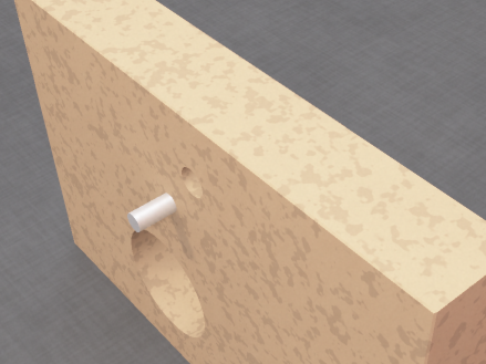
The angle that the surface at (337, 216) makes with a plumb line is 90°.
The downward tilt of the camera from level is 42°.
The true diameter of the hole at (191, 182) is 10 mm.
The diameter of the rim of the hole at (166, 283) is 45 mm.
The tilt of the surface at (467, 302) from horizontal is 90°.
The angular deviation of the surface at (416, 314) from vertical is 0°.
